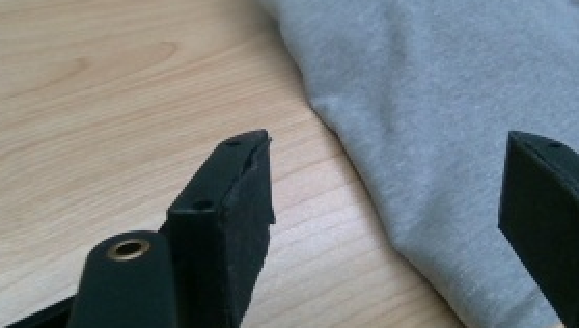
depth to the spot at [511, 94] (centimeters): 22.4
estimated depth of the folded grey cloth at [482, 77] (centimeters): 22.4
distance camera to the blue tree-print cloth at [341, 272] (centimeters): No blue tree-print cloth visible
